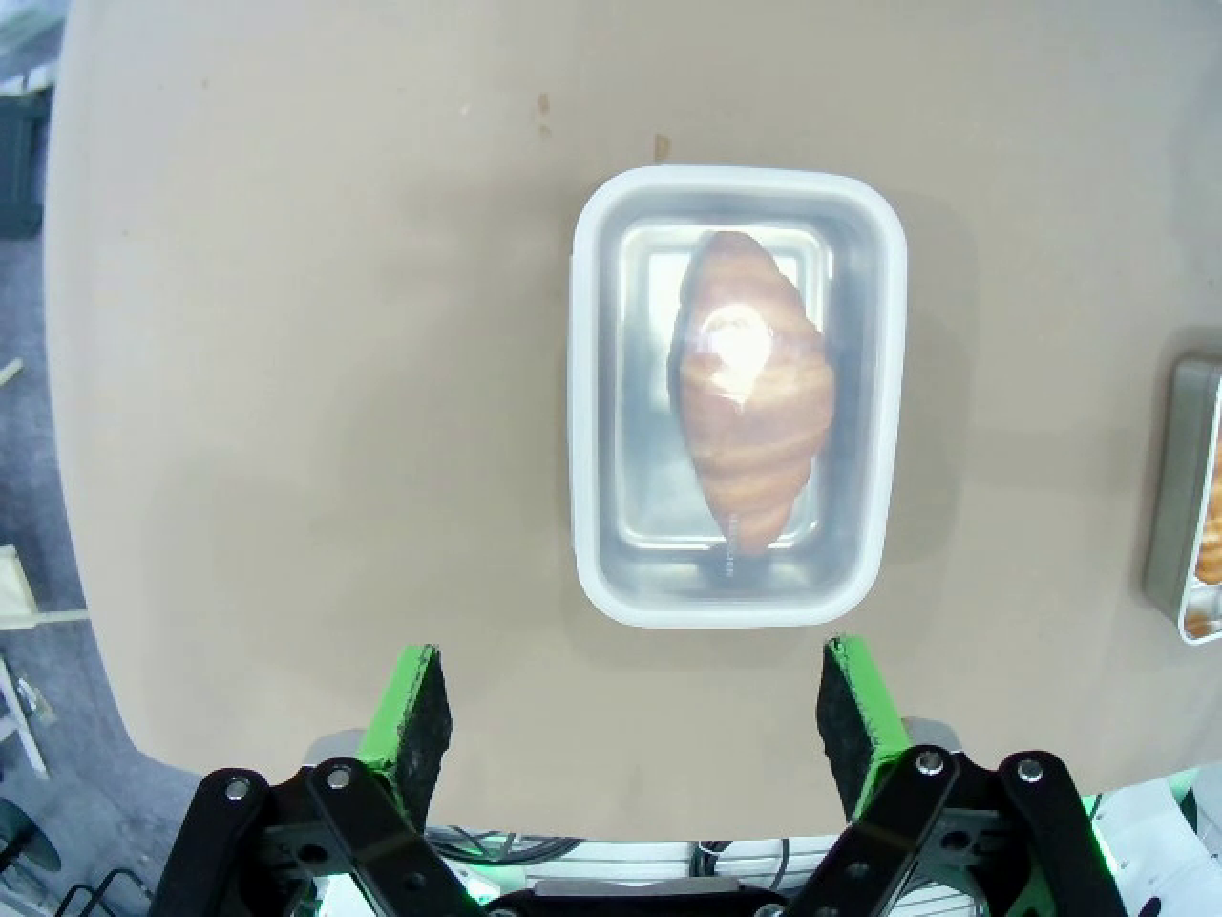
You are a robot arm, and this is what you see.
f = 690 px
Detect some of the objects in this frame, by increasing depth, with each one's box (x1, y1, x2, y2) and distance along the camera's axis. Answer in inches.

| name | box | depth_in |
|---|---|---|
| clear plastic lidded container | [569, 166, 907, 627] | 10.9 |
| brown croissant | [672, 231, 834, 554] | 11.0 |
| metal tray | [1144, 355, 1222, 646] | 14.0 |

